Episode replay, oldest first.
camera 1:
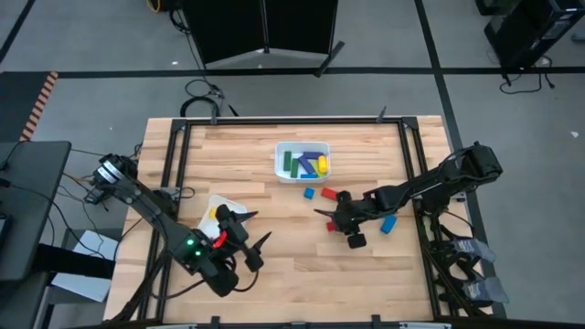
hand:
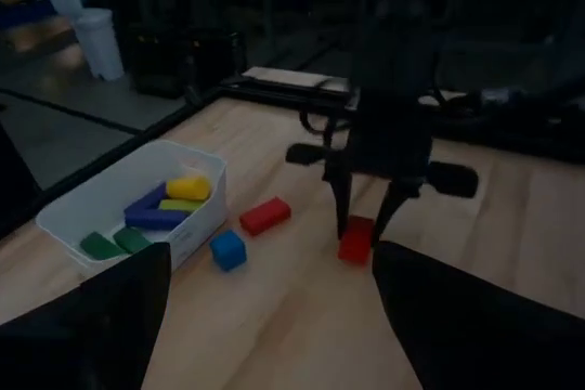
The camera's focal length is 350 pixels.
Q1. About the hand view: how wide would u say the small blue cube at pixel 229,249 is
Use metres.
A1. 0.041m

